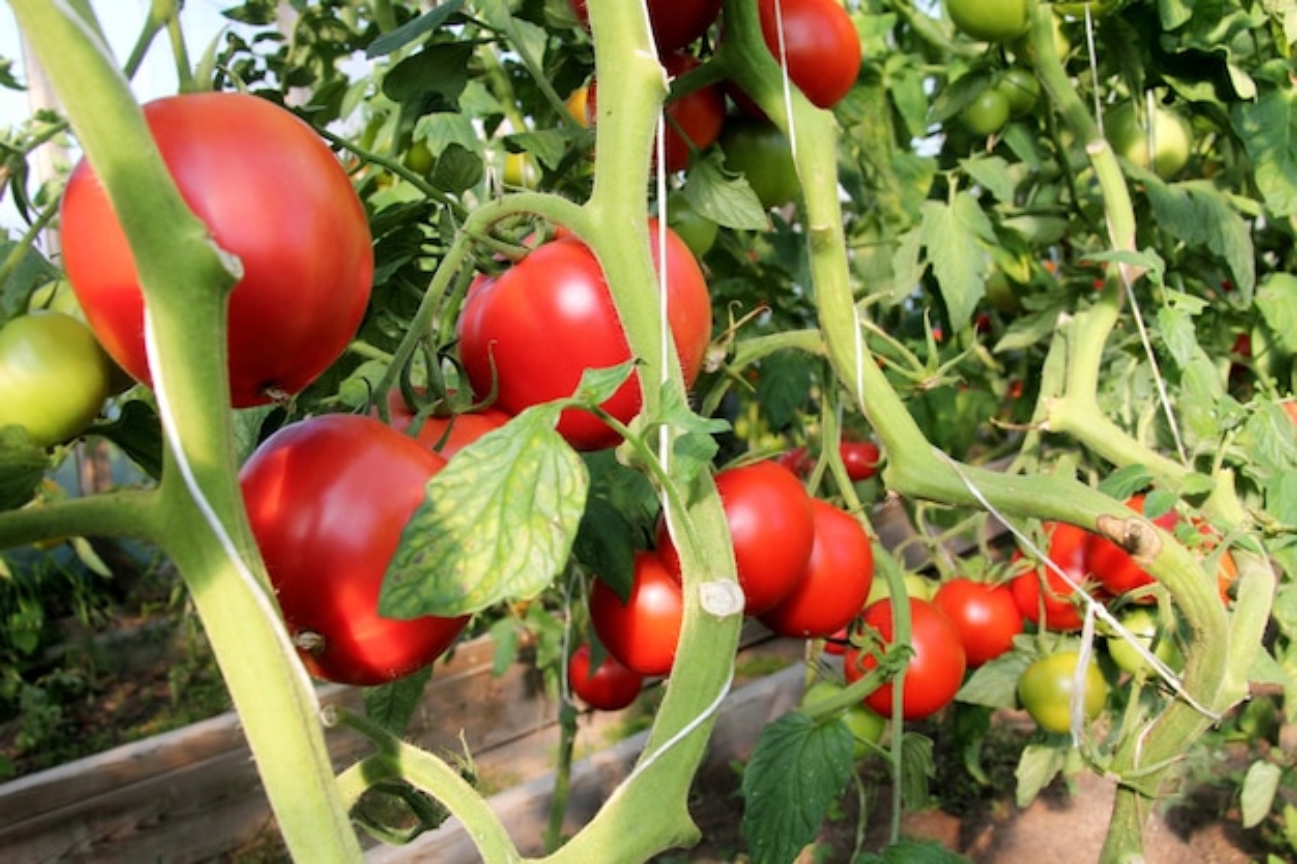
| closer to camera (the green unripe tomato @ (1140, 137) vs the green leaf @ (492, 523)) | the green leaf |
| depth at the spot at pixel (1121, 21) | 36.1 inches |
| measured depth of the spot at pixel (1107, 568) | 31.8 inches |
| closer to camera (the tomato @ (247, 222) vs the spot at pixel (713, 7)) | the tomato @ (247, 222) |
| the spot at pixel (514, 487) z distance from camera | 15.6 inches |
